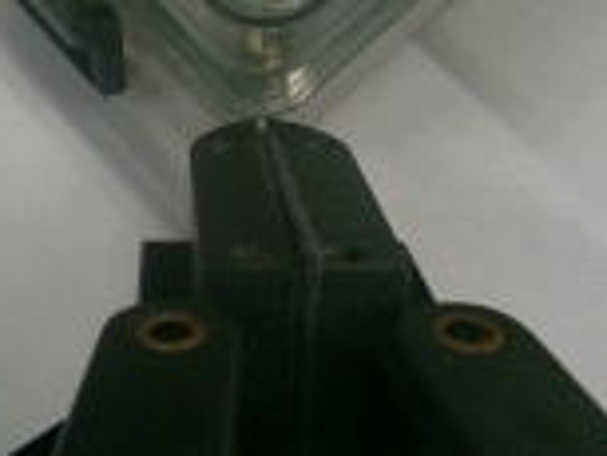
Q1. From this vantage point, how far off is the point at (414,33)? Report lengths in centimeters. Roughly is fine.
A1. 14 cm from the camera.

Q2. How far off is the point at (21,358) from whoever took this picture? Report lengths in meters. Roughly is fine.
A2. 0.13 m, roughly.

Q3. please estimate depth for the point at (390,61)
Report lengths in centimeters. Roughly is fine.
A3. It's about 14 cm away.

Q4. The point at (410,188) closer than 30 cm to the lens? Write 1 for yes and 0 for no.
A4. 1

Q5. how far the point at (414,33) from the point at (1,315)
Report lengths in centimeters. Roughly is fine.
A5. About 8 cm.

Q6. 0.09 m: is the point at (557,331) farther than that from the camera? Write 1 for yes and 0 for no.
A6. 1

